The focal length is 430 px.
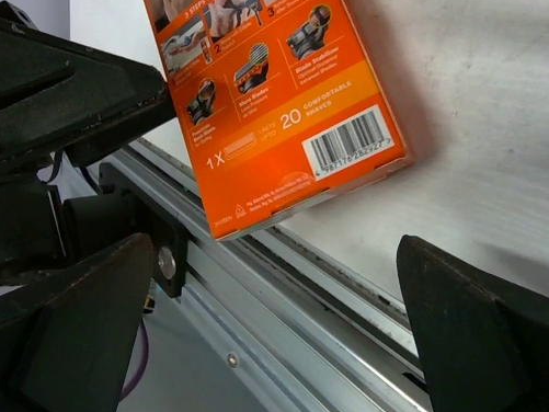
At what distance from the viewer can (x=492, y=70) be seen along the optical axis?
0.151m

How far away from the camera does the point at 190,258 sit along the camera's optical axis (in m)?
0.364

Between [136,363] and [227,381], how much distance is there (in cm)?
15.0

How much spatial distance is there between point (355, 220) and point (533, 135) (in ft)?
0.292

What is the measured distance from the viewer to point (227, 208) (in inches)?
7.92

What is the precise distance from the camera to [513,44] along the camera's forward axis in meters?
0.145

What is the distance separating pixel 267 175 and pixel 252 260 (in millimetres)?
125

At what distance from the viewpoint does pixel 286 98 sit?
0.185 m

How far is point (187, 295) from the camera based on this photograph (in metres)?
0.367

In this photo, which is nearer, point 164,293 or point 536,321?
point 536,321

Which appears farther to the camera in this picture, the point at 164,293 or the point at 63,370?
the point at 164,293

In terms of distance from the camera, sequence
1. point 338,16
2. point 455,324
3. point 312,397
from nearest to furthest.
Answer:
point 455,324 → point 338,16 → point 312,397

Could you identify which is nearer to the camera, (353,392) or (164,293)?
(353,392)

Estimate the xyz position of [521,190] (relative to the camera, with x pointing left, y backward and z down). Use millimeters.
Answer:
(-87, -150, -6)

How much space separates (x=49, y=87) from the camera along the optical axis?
16.8 centimetres

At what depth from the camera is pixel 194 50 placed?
21.4 centimetres

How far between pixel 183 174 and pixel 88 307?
26.9 centimetres

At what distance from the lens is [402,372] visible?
0.705 ft

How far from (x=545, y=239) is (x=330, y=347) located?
0.440ft

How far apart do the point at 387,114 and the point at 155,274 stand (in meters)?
0.301

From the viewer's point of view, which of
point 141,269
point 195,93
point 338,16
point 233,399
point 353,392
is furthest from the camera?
point 233,399

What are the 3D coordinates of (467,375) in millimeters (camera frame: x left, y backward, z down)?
(-43, -98, 38)

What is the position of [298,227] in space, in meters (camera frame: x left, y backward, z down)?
(-0.014, -0.247, 0.012)
